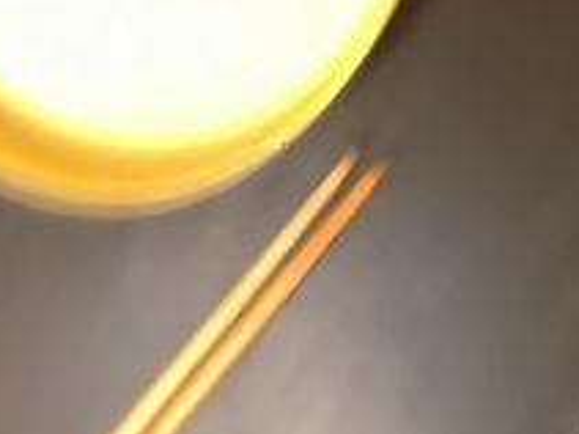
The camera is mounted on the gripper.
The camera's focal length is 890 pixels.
I want to know how far the point at 561,174 is from the camera. In inches, please. Number only. 9.3
Tell me the distance from the camera to the point at 9,372. In inches, please. Number only. 11.8
Let me know the depth of the point at 72,39. In inches, please. Number only. 10.7
What depth would a depth sensor at the camera report for the point at 316,111 (inches)? Number only. 9.6
what depth is the point at 473,174 at
In inches, please. Number only. 9.6
Length of the straight line joining the point at 9,372 and the point at 473,174 (inches)? Number only. 6.6
